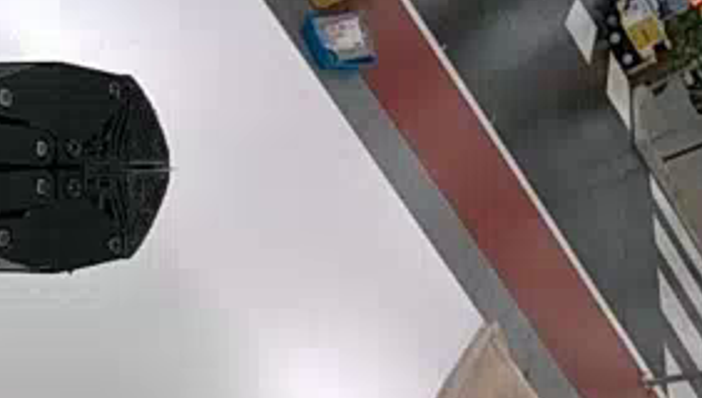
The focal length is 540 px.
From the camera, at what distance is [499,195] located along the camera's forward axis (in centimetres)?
279.7

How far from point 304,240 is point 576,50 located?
20.238ft

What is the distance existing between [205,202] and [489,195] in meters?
2.428

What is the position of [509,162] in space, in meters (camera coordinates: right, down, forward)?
(0.905, -0.210, 3.088)

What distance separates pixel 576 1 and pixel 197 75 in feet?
26.094

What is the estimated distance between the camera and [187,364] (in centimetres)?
34.4

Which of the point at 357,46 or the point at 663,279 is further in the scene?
the point at 663,279

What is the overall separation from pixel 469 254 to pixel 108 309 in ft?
6.900

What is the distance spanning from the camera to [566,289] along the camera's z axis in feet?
9.621

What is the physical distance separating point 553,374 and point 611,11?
26.836 ft

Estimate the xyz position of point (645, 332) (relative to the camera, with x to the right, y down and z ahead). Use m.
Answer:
(1.974, 0.889, 3.653)

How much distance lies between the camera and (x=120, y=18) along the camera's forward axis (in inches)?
16.01

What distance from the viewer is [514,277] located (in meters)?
2.548

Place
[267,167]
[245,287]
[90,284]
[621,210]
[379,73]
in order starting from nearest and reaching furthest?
1. [90,284]
2. [245,287]
3. [267,167]
4. [379,73]
5. [621,210]

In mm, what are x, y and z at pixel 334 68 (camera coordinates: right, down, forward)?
(-64, -517, 2101)

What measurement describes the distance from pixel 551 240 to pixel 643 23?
5.983 meters

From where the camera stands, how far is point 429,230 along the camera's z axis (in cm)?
215.7

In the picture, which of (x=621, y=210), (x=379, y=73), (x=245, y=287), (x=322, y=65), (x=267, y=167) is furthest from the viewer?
(x=621, y=210)

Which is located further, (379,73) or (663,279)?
(663,279)

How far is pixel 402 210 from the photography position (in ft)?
1.913

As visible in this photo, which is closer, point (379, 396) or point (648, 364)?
point (379, 396)

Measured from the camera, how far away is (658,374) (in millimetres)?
3491

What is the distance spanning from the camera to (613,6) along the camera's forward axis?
8904 millimetres
